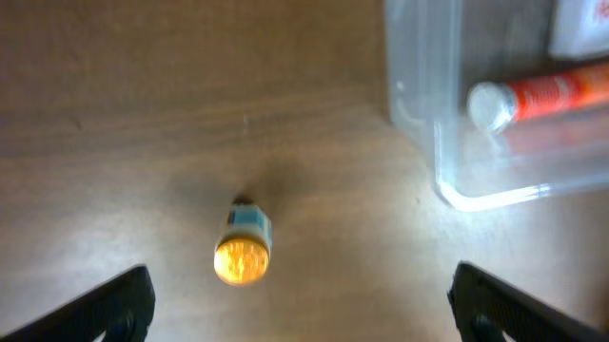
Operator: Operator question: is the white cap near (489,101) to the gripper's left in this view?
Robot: no
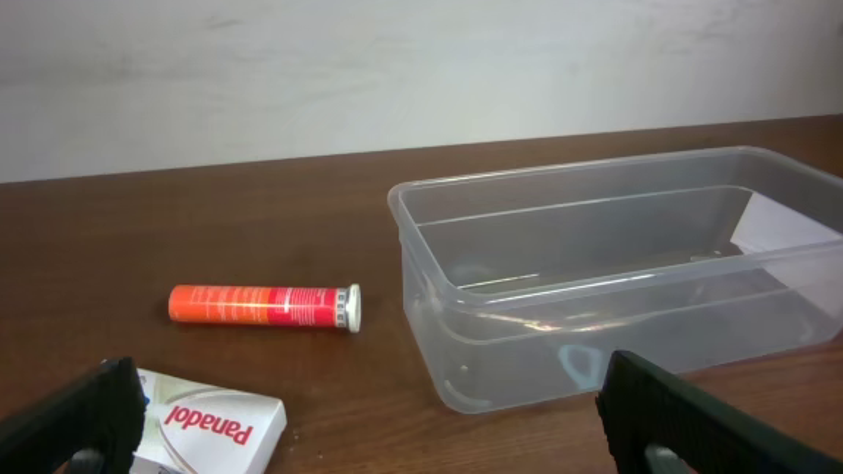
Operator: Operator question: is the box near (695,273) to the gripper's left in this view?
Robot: no
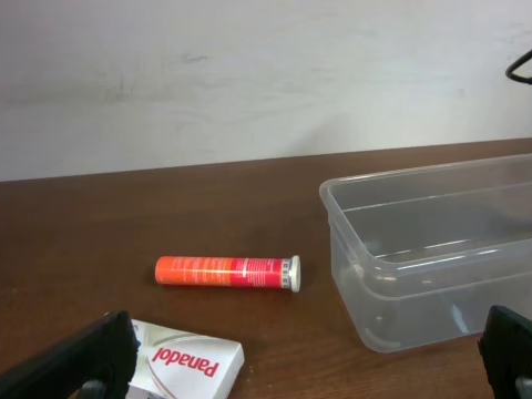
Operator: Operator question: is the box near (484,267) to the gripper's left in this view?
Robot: no
